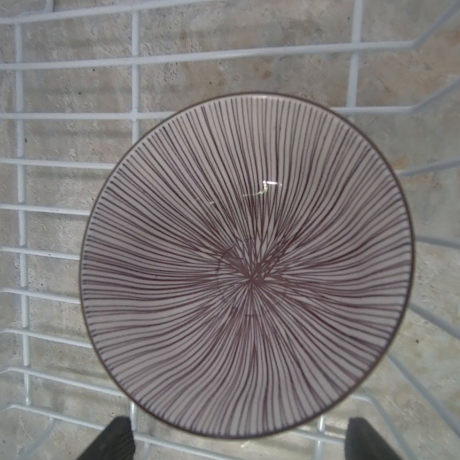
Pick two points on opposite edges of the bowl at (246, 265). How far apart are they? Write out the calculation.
Physical size ≈ 11.2 cm
Opposite edges: (78, 266), (414, 266)
Size in the image = 414 - 78 = 336 px
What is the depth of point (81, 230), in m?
0.217
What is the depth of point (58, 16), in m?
0.198
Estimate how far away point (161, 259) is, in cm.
13.4
